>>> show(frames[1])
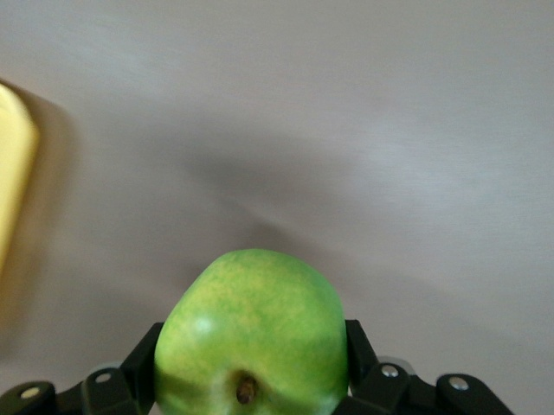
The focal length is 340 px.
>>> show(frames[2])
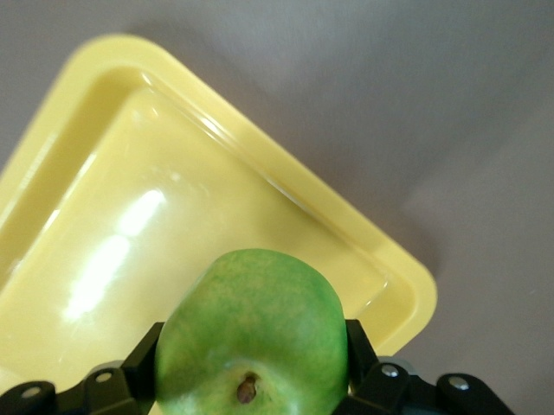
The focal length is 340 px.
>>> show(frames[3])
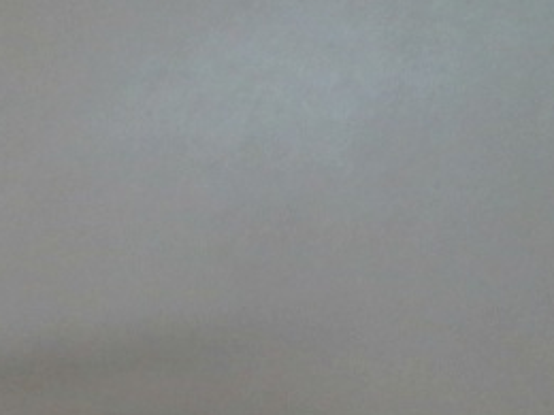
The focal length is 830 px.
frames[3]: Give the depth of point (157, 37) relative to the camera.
Measured from the camera, point (157, 37) is 63.7 cm away.
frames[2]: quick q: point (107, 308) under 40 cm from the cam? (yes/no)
Yes
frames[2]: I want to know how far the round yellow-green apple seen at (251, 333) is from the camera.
The camera's distance to the round yellow-green apple seen at (251, 333) comes out to 11.3 cm.
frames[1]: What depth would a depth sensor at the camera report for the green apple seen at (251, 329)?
The image puts the green apple seen at (251, 329) at a depth of 11.4 cm.
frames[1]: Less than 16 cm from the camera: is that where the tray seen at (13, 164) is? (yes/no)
No
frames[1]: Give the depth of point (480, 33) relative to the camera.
Seen from the camera, point (480, 33) lies at a depth of 21.0 cm.
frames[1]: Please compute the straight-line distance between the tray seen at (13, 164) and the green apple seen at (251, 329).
Straight-line distance, the tray seen at (13, 164) to the green apple seen at (251, 329): 24.9 cm.
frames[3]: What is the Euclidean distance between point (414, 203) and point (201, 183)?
The real-world distance between point (414, 203) and point (201, 183) is approximately 16.2 cm.
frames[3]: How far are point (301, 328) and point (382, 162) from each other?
The distance from point (301, 328) to point (382, 162) is 14.0 cm.
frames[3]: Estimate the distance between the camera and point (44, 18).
The estimated depth of point (44, 18) from the camera is 62.8 cm.
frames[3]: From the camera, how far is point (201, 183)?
The image puts point (201, 183) at a depth of 64.3 cm.
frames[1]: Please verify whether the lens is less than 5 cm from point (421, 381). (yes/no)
No
